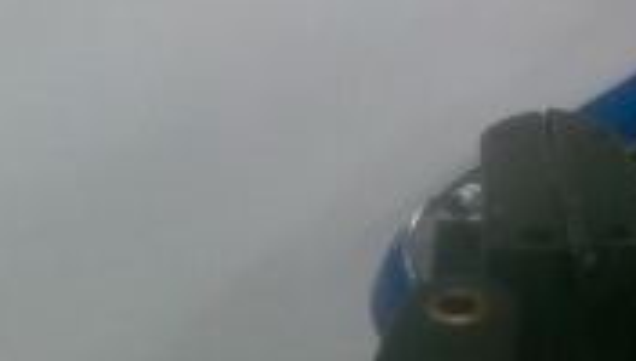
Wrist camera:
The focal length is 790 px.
> depth of the spot at 52,1
(in centimetres) Digits only.
19.5
> Say the depth of the spot at 99,106. (in centimetres) Digits only.
17.3
> Distance from camera: which is greater, the spot at 478,70 or the spot at 327,283?
spot at 478,70
> Looking at this photo, what's the depth of the spot at 623,337? (in centimetres) Digits only.
7.7
